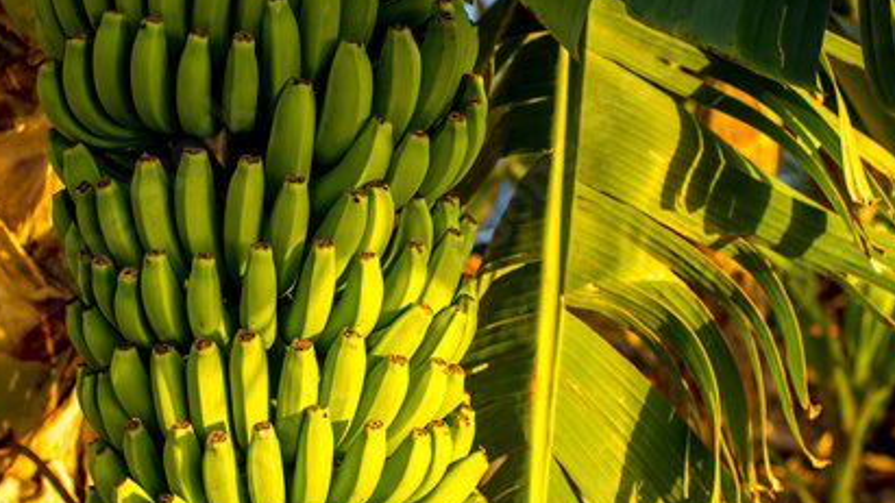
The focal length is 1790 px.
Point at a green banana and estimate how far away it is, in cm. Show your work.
Location: (345, 101)
Edges: (327, 166), (356, 42)
Apparent size = √((356 - 327)² + (166 - 42)²) = 127 px
Real size ≈ 10.9 cm
Depth = focal length × real size / apparent size = 1790 × 10.9 / 127 = 153.6 cm
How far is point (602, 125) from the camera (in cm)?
199.8
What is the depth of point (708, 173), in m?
1.956
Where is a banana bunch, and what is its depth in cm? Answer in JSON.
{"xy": [258, 251], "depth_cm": 149.5}
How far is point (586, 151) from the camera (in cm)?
199.5
